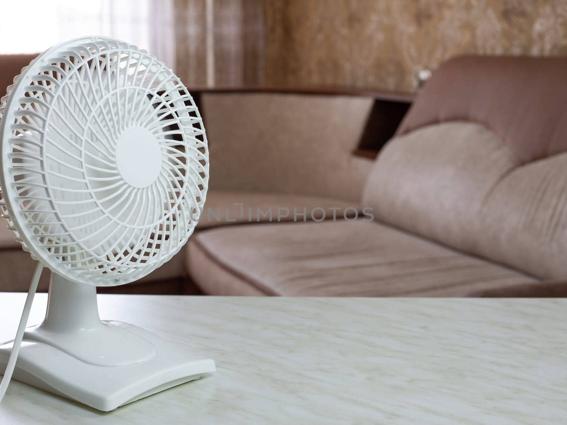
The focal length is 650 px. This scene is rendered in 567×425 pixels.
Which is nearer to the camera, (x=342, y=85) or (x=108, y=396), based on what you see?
(x=108, y=396)

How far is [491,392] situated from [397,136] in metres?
1.81

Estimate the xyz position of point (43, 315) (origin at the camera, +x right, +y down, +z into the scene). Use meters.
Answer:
(-0.24, 0.11, 0.66)

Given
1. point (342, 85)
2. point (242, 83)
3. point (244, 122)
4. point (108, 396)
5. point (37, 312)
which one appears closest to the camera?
point (108, 396)

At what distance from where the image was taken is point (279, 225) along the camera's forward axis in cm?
217

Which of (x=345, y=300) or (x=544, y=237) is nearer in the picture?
(x=345, y=300)

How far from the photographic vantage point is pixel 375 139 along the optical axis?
267 centimetres

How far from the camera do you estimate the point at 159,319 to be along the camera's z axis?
2.12 feet

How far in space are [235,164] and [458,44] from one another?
1.06m

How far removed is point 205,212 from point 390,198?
26.6 inches

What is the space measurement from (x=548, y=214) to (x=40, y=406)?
1.35m

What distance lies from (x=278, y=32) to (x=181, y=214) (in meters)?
3.59

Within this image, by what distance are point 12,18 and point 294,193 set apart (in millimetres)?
1971

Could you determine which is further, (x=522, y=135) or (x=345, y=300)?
(x=522, y=135)

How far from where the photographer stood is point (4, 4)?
139 inches

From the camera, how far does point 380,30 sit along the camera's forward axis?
10.0ft

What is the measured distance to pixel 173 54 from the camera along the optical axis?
12.8 ft

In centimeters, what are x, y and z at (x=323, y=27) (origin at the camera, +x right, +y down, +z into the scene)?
(22, -100, 350)

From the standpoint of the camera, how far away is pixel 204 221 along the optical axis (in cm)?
224

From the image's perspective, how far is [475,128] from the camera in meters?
1.92

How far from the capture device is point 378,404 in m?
0.47

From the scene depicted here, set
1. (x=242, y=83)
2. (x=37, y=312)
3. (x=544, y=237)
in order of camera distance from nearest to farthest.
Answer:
(x=37, y=312), (x=544, y=237), (x=242, y=83)

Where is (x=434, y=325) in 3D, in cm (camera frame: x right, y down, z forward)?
(15, 11, 64)
